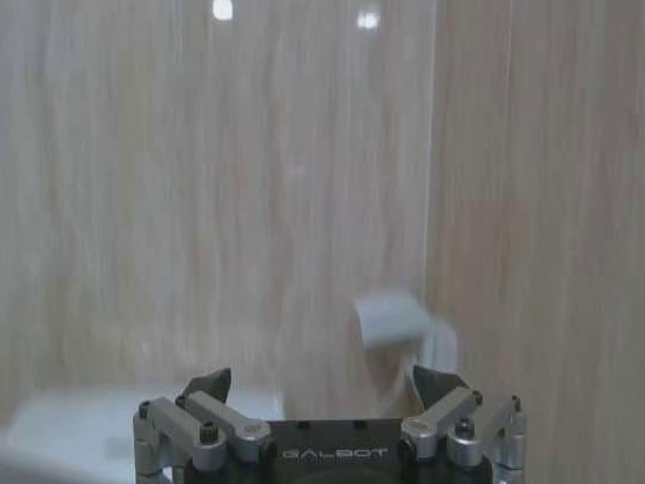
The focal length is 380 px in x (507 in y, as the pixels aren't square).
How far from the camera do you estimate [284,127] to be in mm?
709

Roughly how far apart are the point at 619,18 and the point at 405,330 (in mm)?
377

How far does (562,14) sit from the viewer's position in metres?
0.425

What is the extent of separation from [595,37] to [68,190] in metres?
0.789

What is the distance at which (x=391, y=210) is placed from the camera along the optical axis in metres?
0.736

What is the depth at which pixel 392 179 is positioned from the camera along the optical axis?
73.3cm

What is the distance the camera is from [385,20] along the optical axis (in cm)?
72.0

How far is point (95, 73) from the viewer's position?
0.678 meters

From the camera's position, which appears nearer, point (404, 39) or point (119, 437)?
point (119, 437)

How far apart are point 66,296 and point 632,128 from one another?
836mm

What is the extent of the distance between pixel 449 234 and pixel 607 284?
1.002ft

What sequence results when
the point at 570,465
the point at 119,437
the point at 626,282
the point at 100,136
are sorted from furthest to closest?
the point at 100,136 → the point at 119,437 → the point at 570,465 → the point at 626,282

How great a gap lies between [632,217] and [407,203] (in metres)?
0.421

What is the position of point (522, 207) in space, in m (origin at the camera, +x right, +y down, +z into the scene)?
(0.241, -0.031, 0.470)

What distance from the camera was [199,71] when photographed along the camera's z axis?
690mm

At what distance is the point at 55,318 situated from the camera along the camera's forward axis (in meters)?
0.691

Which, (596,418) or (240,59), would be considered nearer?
(596,418)

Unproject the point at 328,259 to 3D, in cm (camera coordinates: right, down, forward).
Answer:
(1.0, 2.4, 73.1)

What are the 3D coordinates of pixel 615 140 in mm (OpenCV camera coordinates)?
(261, -68, 352)

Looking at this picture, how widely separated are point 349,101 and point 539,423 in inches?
19.38

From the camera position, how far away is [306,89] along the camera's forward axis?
70.9cm

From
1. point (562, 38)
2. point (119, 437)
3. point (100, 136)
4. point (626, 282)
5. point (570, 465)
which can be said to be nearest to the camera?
point (626, 282)

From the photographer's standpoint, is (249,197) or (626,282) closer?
(626,282)
